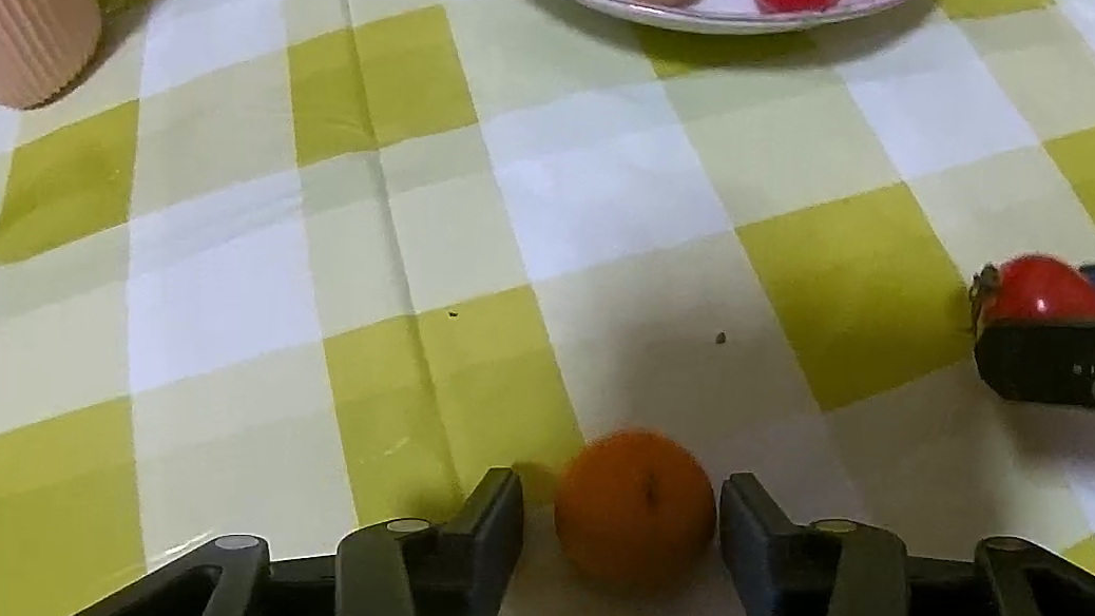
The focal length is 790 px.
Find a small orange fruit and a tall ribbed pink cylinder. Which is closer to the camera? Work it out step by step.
Small orange fruit: at (637, 502), depth ≈ 14.8 cm
Tall ribbed pink cylinder: at (27, 17), depth ≈ 19.7 cm
Compare the depths: 14.8 < 19.7
Closer: small orange fruit
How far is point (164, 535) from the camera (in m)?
0.163
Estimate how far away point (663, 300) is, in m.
0.202
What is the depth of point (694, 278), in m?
0.206
